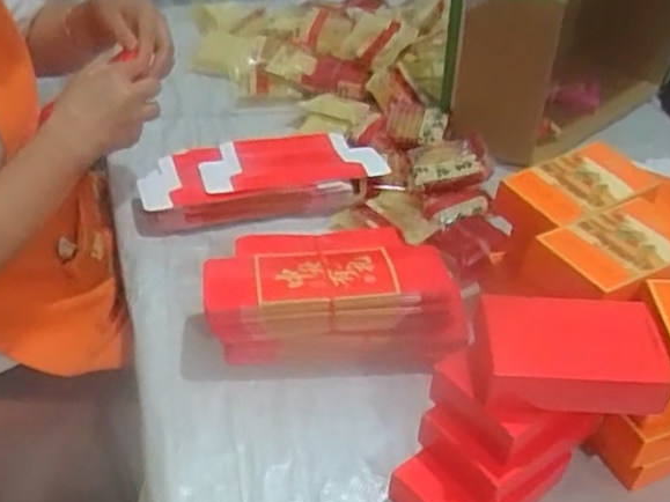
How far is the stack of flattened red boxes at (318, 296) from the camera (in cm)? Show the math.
Endpoints: (202, 299), (463, 301)
Physical span ≈ 31.0 cm
Span in pixels = √((463 - 202)² + (301 - 299)²) = 261 px
Focal length ≈ 710 px
Distance from the camera = focal length × physical span / span in pixels = 710 × 31.0 / 261 = 84.3 cm
